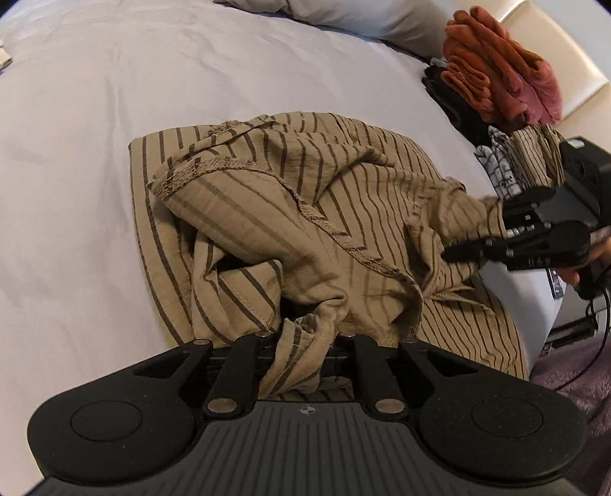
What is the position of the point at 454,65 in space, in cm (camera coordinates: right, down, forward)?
(28.6, -37.6, 41.4)

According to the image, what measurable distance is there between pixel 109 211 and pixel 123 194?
1.8 centimetres

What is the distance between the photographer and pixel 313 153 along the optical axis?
0.171 meters

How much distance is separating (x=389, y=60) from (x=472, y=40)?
200 mm

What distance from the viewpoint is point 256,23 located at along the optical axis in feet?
1.181

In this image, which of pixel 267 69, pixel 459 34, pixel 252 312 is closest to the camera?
pixel 252 312

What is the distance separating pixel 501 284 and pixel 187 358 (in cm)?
40.1

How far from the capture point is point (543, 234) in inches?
7.07

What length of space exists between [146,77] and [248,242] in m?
0.260

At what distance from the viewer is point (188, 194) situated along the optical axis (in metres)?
0.127

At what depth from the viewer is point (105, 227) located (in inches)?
6.47

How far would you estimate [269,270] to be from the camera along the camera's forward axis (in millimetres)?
130

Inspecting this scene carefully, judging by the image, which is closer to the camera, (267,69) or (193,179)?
(193,179)

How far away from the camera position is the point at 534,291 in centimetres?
38.5

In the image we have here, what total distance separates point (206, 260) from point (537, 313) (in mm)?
512

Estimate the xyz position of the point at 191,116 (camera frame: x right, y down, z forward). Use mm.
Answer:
(-112, -133, 231)

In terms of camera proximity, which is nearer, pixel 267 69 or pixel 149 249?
pixel 149 249

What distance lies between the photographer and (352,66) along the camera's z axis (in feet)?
1.333

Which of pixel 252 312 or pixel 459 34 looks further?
pixel 459 34

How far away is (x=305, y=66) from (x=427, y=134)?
22.0cm

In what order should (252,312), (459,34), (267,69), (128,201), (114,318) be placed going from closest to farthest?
1. (252,312)
2. (114,318)
3. (128,201)
4. (267,69)
5. (459,34)

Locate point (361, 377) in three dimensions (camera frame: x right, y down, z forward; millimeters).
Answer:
(14, 34, 73)

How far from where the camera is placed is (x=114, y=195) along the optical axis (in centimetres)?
17.5
